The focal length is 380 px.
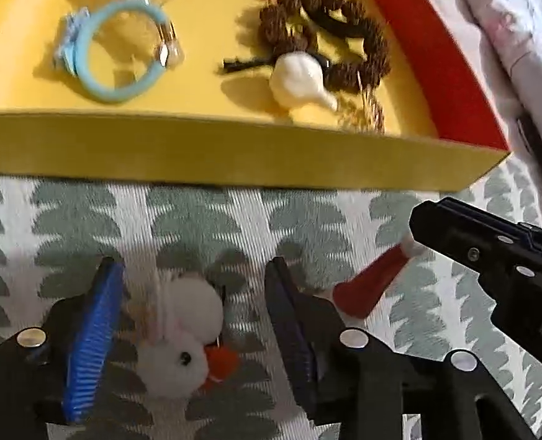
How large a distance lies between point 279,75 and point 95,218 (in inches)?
5.02

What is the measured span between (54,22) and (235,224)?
18.3 centimetres

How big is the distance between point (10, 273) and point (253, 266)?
127 mm

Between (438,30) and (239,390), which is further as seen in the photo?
(438,30)

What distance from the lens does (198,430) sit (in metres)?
0.17

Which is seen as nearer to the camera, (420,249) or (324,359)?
(324,359)

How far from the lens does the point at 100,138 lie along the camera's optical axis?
5.93 inches

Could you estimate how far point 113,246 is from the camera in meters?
0.18

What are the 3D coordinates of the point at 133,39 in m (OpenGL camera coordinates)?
(-0.086, 0.116, -0.216)

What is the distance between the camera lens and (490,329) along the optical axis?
25.2 centimetres

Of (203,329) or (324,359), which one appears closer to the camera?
(324,359)

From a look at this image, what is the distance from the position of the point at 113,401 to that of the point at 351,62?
249 millimetres

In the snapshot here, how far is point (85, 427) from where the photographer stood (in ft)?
0.49

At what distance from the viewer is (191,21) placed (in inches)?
9.33

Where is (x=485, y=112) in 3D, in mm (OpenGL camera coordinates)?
(154, 67, -232)

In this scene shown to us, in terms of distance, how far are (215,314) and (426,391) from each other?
11.5cm

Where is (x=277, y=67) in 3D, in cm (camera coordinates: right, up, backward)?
(0.6, 8.6, -20.6)

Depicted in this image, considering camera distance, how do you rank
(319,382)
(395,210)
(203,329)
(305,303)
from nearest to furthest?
(319,382), (305,303), (203,329), (395,210)

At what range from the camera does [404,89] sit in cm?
28.4

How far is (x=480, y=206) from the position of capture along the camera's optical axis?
27.8cm

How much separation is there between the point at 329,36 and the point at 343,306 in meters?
0.20

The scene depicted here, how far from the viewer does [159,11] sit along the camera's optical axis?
0.19m

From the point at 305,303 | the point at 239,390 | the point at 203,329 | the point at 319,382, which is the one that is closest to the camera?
the point at 319,382
